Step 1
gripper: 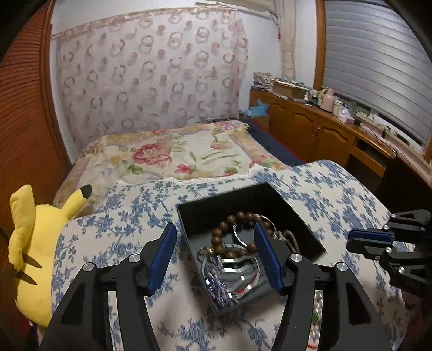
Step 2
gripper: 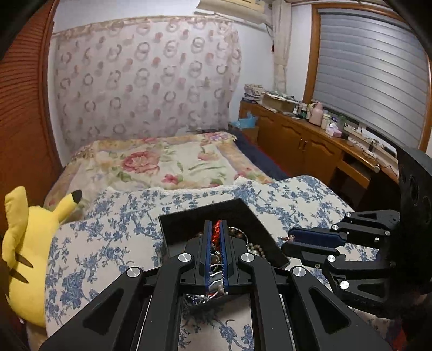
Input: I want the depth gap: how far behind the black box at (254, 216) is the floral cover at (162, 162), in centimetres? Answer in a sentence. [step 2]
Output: Seen from the camera, the floral cover at (162, 162) lies further off than the black box at (254, 216) by about 75.5 centimeters.
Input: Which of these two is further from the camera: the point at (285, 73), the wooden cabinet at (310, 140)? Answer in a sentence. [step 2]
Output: Between the point at (285, 73) and the wooden cabinet at (310, 140), the greater distance from the camera belongs to the point at (285, 73).
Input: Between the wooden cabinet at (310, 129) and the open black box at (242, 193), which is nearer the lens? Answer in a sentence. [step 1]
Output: Of the open black box at (242, 193) and the wooden cabinet at (310, 129), the camera is closer to the open black box.
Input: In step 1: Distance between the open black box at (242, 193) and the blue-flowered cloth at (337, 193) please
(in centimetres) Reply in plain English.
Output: Straight-line distance, the open black box at (242, 193) to the blue-flowered cloth at (337, 193): 24.0 centimeters.
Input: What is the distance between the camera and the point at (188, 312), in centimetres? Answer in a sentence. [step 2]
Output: The distance from the camera to the point at (188, 312) comes out to 15.6 centimeters.
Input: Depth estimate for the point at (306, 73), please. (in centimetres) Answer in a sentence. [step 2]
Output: The z-distance from the camera to the point at (306, 73) is 141.8 centimeters.
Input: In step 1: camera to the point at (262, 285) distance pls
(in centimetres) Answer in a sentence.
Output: The estimated depth of the point at (262, 285) from the camera is 15.5 centimeters.
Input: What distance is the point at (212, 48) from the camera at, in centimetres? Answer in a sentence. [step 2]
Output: The point at (212, 48) appears at a camera distance of 149.3 centimeters.
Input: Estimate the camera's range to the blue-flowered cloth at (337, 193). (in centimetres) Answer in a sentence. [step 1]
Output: The distance from the camera to the blue-flowered cloth at (337, 193) is 28.9 centimeters.
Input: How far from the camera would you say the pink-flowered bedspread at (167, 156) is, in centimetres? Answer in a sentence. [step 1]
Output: The camera is separated from the pink-flowered bedspread at (167, 156) by 92.9 centimeters.
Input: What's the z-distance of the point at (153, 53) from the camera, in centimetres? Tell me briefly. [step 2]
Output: The point at (153, 53) sits 131.1 centimeters from the camera.
